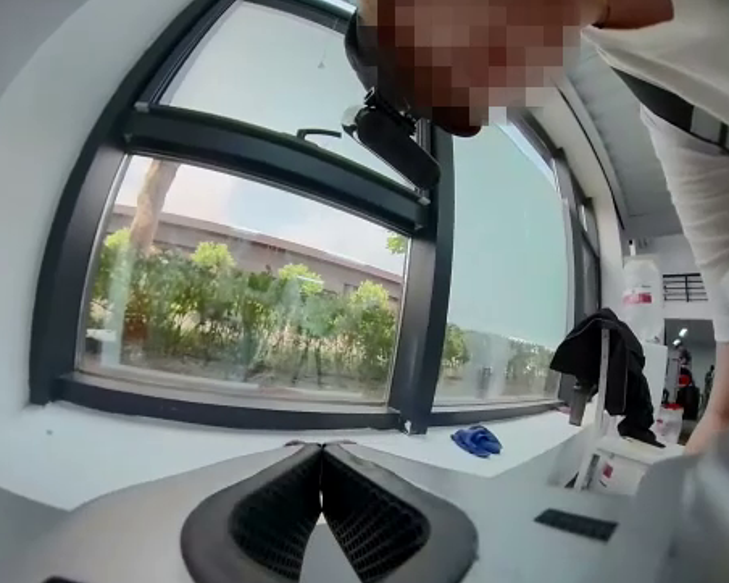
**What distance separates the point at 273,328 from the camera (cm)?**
Around 58.4 cm.

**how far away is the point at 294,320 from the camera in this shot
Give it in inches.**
Around 24.2 in.

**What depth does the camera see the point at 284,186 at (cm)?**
Around 60.8 cm.

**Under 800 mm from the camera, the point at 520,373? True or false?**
False.

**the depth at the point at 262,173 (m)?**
Around 0.559 m.

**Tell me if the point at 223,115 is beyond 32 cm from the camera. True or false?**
True.

